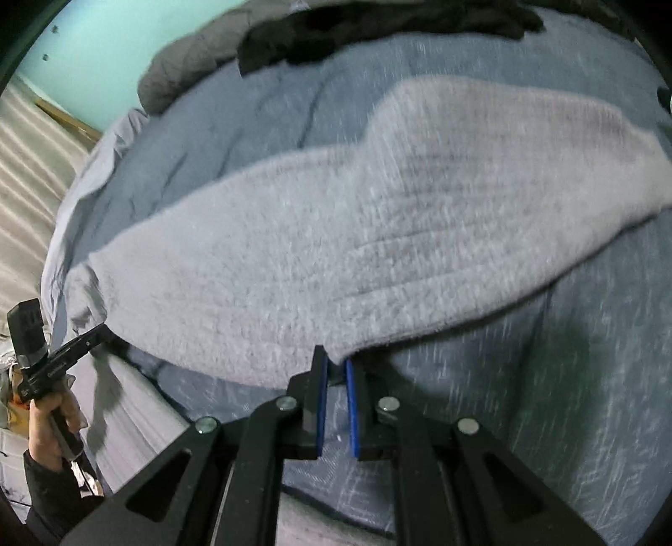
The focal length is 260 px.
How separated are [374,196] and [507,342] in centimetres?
10.2

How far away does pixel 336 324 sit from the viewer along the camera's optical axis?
0.124 metres

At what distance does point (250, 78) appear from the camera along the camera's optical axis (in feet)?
1.212

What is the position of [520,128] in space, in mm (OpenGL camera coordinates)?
(129, 113, -120)

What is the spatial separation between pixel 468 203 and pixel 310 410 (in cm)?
11.9

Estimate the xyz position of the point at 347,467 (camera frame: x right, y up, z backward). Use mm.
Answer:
(6, -100, -121)

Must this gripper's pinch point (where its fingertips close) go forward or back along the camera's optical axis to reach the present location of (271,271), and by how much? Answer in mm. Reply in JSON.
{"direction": "forward", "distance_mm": 24}

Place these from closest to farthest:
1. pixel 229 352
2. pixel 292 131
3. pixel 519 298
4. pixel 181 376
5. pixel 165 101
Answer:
1. pixel 519 298
2. pixel 229 352
3. pixel 181 376
4. pixel 292 131
5. pixel 165 101

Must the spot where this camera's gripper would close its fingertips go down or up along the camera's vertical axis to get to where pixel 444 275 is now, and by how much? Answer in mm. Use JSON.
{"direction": "up", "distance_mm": 43}

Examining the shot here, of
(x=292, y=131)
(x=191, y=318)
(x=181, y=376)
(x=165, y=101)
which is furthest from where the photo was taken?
(x=165, y=101)

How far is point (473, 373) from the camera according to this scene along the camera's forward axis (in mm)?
111

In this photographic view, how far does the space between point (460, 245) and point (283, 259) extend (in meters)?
0.099

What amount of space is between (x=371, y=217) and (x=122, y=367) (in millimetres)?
296

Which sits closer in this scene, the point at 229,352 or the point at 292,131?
the point at 229,352

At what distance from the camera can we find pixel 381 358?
0.437 feet

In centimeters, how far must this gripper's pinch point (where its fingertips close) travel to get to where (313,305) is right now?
3.2

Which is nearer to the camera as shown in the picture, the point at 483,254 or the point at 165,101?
the point at 483,254

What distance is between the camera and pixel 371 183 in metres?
0.131

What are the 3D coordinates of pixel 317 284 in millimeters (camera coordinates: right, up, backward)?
(-10, 3, -136)

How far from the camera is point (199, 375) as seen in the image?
186mm

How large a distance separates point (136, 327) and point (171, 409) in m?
0.100

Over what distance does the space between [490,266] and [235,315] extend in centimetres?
14.5

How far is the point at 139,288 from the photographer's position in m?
0.225

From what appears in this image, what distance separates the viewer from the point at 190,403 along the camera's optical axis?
182 mm

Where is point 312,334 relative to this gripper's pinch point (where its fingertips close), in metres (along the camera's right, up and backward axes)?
(-0.013, 0.014, 0.000)

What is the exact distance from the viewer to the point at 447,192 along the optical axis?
4.65 inches

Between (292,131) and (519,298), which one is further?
(292,131)
